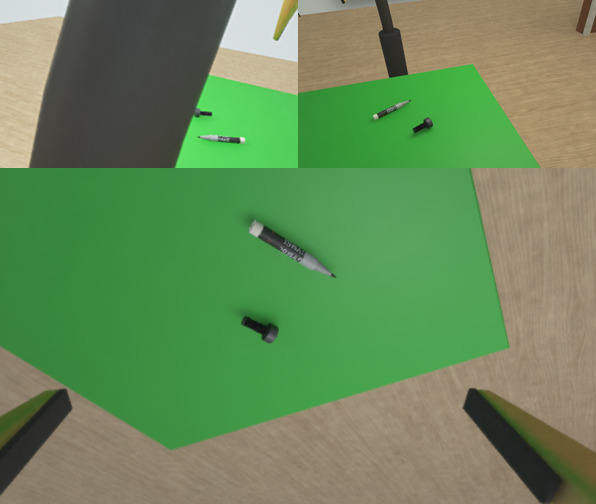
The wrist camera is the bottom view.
Does the marker seen at x=288, y=248 lie on the left-hand or right-hand side of the gripper?
That's right.
Please estimate how far the bolt seen at x=261, y=328 lies ahead of the gripper tips along its pointing axis.
The bolt seen at x=261, y=328: 28 cm.
How far must you still advance to be level with the marker seen at x=288, y=248?
Roughly 25 cm ahead of the tips.
